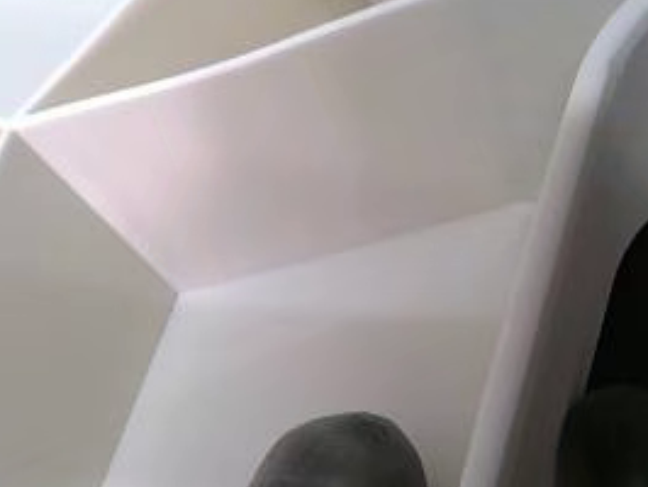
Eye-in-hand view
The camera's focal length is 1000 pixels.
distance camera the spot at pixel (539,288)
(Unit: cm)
8.2cm

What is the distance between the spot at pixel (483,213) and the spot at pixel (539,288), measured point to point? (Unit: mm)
55mm

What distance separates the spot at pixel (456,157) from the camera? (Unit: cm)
12.7cm

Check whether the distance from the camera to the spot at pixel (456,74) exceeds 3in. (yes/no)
yes

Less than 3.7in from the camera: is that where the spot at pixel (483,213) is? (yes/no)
no

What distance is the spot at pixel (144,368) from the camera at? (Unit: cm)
14.8cm

